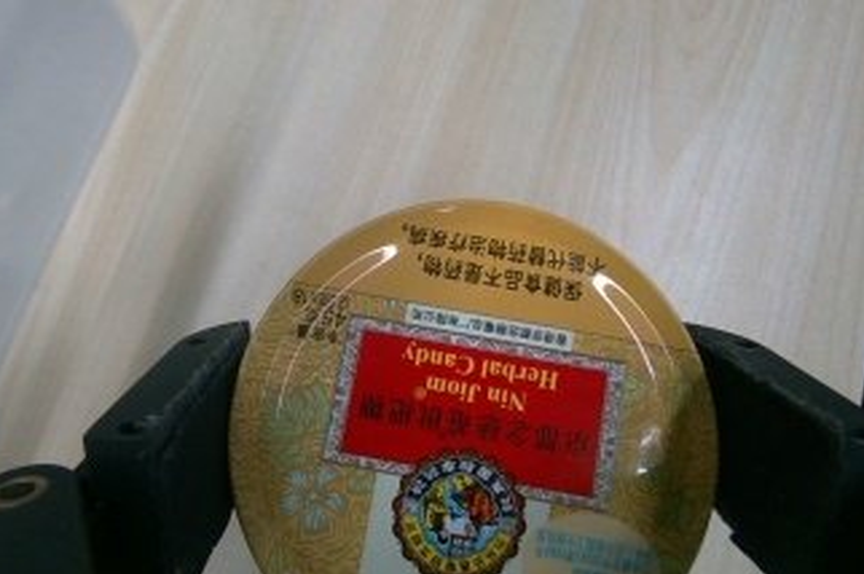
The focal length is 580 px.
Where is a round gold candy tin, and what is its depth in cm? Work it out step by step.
Pixel: (470, 443)
Edges: (231, 424), (711, 419)
Apparent span = sqrt((711 - 231)^2 + (424 - 419)^2) = 480 px
True span: about 6.7 cm
Distance from the camera = focal length * true span / apparent span = 580 * 6.7 / 480 = 8.1 cm
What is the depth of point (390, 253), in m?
0.08
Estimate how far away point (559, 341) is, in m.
0.08
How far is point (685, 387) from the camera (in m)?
0.08
